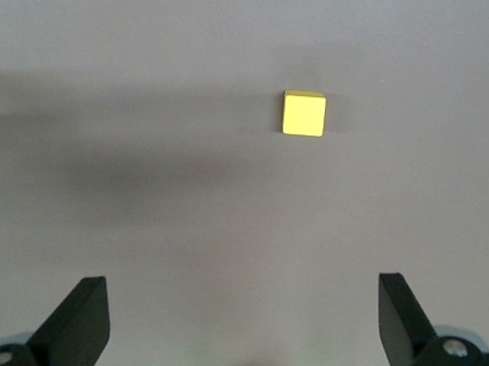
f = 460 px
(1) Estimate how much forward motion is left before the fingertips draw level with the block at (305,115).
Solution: The remaining forward travel before the fingers are even with the block at (305,115) is 41.0 centimeters.
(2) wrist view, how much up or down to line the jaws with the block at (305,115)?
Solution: To bring the jaws onto the block at (305,115) vertically in the wrist view, the gripper should travel 1.2 centimeters up.
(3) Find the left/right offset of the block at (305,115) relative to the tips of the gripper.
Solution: Relative to the jaws, the side-to-side position of the block at (305,115) is 5.3 centimeters to the right.
